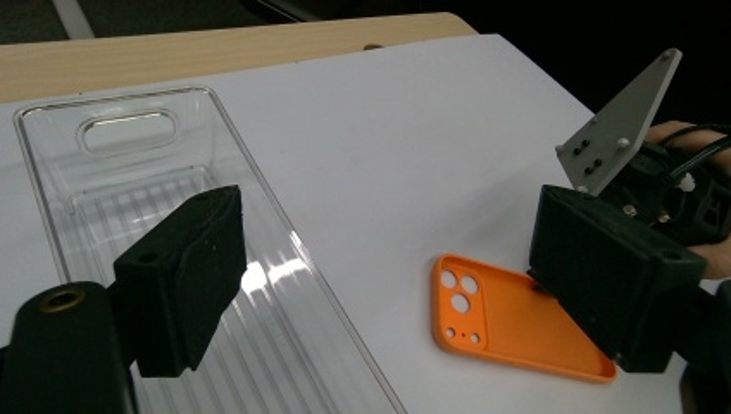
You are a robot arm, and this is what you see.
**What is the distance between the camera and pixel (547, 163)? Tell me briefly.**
Somewhere near 43.9 cm.

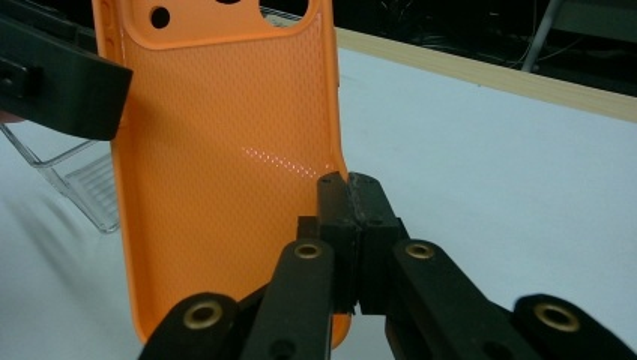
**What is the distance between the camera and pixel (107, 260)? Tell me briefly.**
Somewhere near 22.7 cm.

